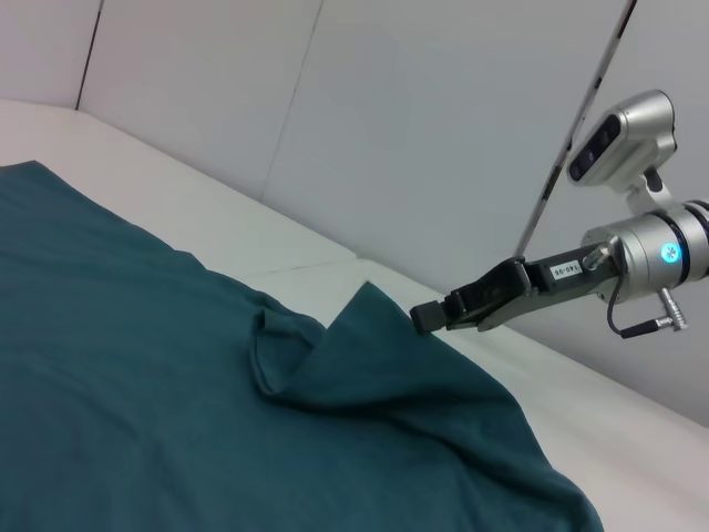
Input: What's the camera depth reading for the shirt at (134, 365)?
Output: 43.6 centimetres
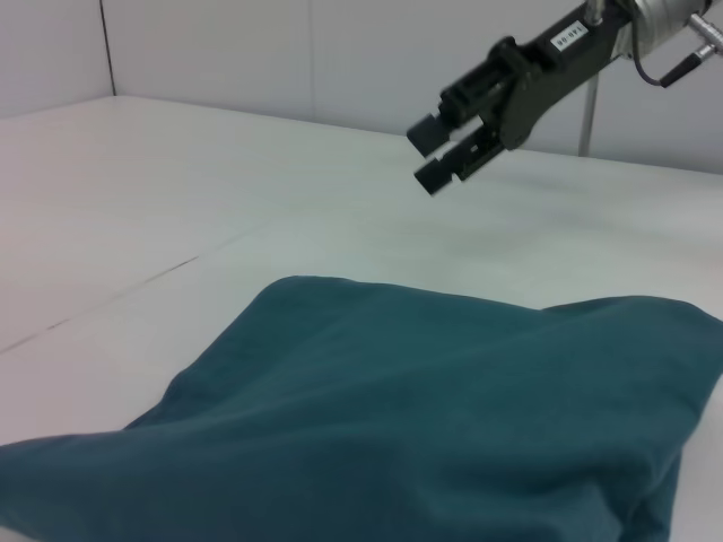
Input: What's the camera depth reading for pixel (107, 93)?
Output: 113.0 centimetres
